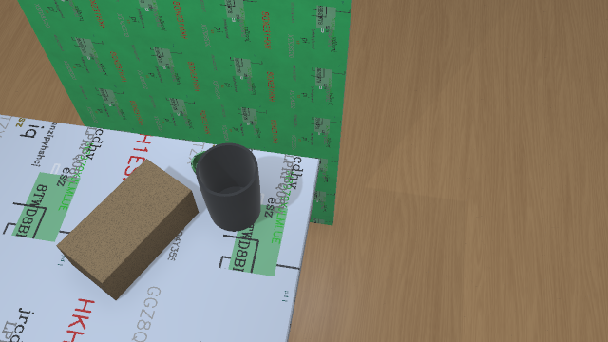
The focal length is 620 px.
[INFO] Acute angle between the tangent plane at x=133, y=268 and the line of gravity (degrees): 0
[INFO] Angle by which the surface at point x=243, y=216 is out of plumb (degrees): 2
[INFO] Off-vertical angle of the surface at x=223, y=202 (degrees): 1
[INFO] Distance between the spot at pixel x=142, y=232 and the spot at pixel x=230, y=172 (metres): 0.165
